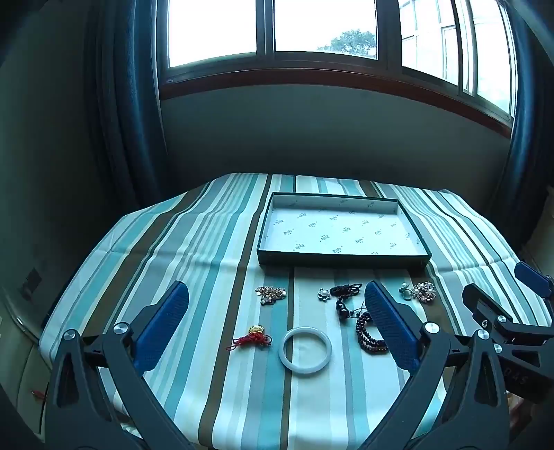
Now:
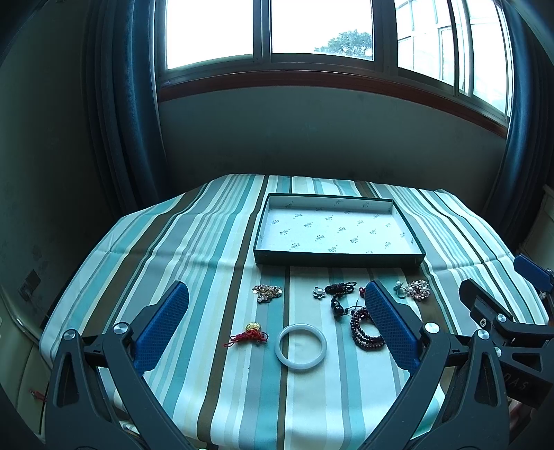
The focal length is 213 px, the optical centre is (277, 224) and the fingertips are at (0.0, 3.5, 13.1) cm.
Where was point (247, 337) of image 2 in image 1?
[250, 340]
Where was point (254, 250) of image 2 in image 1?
[257, 250]
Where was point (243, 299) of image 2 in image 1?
[246, 301]
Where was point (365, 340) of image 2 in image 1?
[371, 343]
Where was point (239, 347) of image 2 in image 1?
[242, 350]
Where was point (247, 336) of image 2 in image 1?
[250, 339]
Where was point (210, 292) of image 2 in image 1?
[212, 293]
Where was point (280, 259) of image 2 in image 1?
[284, 260]
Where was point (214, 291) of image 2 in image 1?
[217, 293]
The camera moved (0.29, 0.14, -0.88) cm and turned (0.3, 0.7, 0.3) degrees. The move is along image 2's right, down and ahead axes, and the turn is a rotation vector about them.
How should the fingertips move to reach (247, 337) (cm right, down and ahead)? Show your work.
Same point in image 1: (250, 340)
Lens distortion: too large to triangulate
Estimated depth ~ 26.0 cm
Right of the camera ~ -4.1 cm
Down from the camera ~ 15.6 cm
From the fingertips = (right, down, depth) - fingertips = (-4.1, 15.6, 26.0) - (0.0, 3.5, 13.1) = (-4.1, 12.1, 12.9) cm
Would closing now pinch that exact spot? no
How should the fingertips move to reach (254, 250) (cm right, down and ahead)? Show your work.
Same point in image 1: (257, 250)
Lens distortion: small
Corrected for the turn = (257, 250) rotated by (-0.3, -0.7, -0.3) degrees = (254, 251)
Disparity in y = 251 - 250 = 1 px, too small to triangulate
Estimated depth ~ 36.3 cm
Right of the camera = (x - centre x) * depth / focal length = (254 - 277) * 36.3 / 213 = -3.9 cm
Down from the camera = (y - centre y) * depth / focal length = (250 - 224) * 36.3 / 213 = 4.4 cm
From the fingertips = (right, down, depth) - fingertips = (-3.9, 4.4, 36.3) - (0.0, 3.5, 13.1) = (-3.9, 0.9, 23.2) cm
Would closing now pinch that exact spot? no
